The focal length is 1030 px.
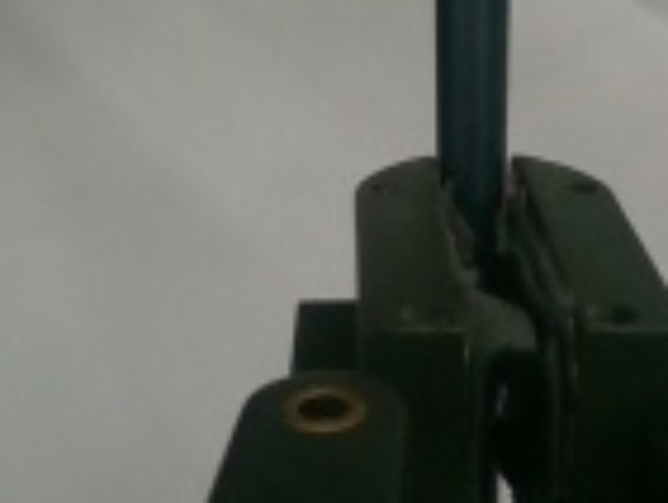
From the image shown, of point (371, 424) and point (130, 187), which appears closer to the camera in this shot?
point (371, 424)

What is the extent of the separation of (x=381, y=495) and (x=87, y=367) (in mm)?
177

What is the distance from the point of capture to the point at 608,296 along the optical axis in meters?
0.08

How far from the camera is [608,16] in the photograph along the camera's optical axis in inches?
10.53

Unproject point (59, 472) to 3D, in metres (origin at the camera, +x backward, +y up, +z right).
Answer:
(-0.219, -0.046, -0.057)

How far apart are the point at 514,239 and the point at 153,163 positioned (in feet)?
0.59

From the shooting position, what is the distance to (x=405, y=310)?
0.252 ft

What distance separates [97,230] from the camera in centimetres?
24.9

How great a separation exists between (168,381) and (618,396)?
162 mm

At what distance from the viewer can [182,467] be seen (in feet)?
0.71

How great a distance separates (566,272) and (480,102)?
0.02 metres

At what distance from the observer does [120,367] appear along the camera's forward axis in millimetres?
230

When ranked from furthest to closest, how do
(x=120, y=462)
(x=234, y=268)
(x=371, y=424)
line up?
(x=234, y=268)
(x=120, y=462)
(x=371, y=424)

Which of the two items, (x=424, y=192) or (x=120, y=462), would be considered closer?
(x=424, y=192)

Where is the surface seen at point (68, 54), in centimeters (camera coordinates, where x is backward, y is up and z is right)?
(-28.0, 5.4, -7.2)

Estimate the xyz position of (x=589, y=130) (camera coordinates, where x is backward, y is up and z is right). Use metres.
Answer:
(-0.249, 0.030, 0.063)

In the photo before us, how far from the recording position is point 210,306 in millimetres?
235

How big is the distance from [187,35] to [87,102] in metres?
0.03

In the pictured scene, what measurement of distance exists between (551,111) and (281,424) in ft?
0.65

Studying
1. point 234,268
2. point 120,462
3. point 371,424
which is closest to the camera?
point 371,424

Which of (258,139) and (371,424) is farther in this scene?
(258,139)

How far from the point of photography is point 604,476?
0.251 ft

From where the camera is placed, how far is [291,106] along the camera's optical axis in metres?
0.26
